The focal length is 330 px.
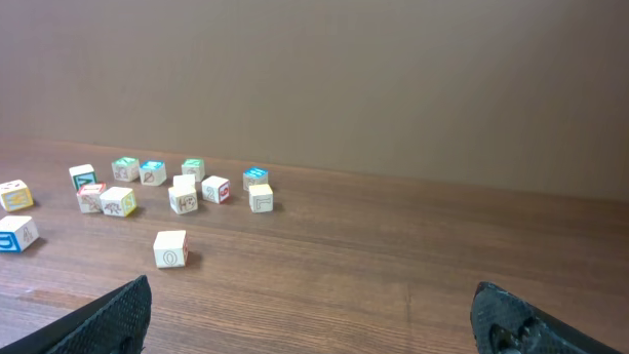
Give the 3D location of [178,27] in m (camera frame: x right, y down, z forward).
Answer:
(-0.236, -0.260, 0.570)

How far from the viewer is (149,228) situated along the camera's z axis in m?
0.43

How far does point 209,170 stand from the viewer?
0.61 m

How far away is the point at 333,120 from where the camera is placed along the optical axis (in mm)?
603

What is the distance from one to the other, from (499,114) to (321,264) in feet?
1.32

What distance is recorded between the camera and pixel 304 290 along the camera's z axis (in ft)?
1.15

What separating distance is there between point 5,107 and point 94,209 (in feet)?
1.48

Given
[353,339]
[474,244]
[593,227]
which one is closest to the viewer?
[353,339]

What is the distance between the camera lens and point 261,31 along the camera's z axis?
55.5 cm

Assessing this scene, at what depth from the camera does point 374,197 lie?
0.55 metres

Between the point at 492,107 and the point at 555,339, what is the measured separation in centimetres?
57.0

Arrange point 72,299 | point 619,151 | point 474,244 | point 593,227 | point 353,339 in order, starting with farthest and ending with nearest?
1. point 619,151
2. point 593,227
3. point 474,244
4. point 72,299
5. point 353,339

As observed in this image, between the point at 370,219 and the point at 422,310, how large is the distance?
0.559ft

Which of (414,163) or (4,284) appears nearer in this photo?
(4,284)

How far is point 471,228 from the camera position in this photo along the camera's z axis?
0.48m

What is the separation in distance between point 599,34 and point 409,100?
0.28 meters

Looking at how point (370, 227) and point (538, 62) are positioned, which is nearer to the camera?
point (370, 227)

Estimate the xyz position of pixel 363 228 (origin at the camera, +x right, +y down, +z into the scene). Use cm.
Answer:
(6.9, 7.1, 46.4)

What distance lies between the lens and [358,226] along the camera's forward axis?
1.538 ft

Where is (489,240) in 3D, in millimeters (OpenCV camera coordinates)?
(239, 87, 454)

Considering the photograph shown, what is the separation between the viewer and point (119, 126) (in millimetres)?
668

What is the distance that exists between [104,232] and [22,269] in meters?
0.09

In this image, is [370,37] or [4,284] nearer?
[4,284]
